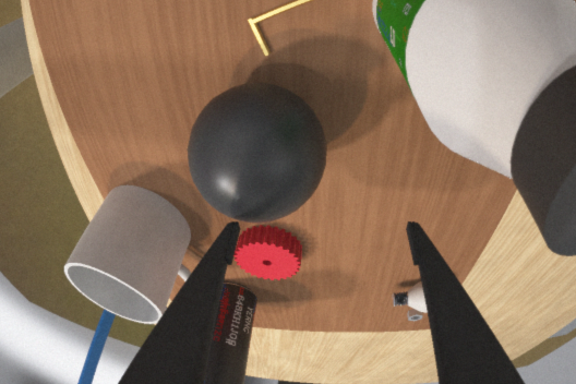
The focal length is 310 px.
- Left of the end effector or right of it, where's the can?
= left
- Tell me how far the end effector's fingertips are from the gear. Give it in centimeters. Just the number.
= 10.8
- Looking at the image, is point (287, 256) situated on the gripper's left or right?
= left
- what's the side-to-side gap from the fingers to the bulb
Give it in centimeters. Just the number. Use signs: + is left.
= -8.1
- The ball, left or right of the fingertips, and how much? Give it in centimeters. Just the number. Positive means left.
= 2.5
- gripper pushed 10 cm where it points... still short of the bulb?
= no
